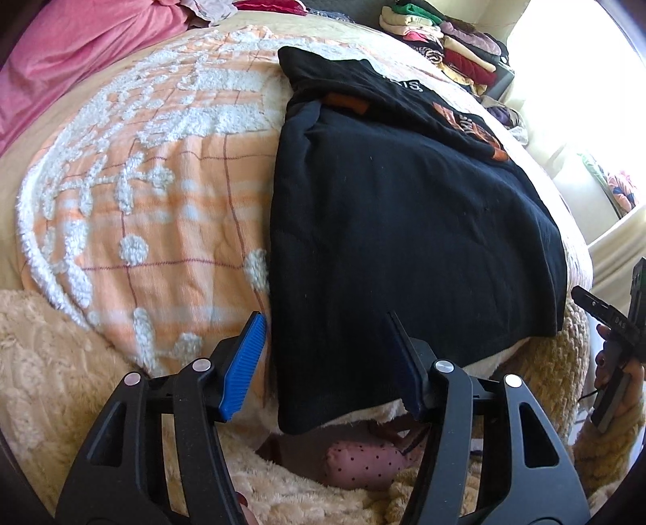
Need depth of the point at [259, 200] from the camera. 13.8 cm
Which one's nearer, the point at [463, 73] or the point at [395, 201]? the point at [395, 201]
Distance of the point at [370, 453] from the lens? 23.1 cm
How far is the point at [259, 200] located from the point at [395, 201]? 8.8 cm
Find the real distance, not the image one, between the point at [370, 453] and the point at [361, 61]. 58.0 cm
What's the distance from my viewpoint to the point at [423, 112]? 26.3 cm
